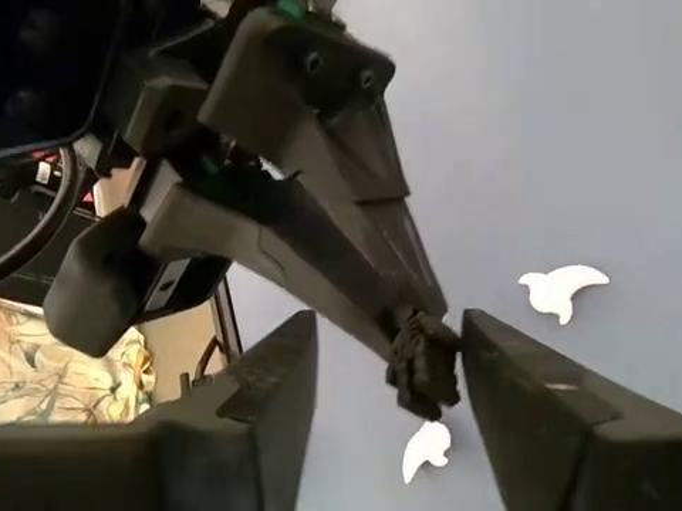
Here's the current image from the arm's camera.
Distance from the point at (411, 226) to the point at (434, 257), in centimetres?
13.5cm
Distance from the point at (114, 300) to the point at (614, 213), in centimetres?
20.3cm
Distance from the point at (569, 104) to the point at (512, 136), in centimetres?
3.1cm
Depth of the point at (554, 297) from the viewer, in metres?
0.202m
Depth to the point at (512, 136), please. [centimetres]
24.5cm
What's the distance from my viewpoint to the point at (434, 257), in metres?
0.254m
